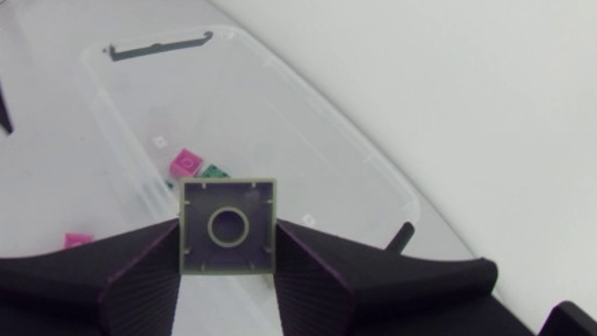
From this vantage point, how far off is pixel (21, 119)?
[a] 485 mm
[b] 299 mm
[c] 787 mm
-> b
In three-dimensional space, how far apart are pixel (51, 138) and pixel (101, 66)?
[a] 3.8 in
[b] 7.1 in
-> b
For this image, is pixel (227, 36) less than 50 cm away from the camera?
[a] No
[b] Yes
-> b
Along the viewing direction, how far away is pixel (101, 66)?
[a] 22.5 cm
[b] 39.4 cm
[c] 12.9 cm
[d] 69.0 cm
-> a
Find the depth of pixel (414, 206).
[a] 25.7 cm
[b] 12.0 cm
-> a
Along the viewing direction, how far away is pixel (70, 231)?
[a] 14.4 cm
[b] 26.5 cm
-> b
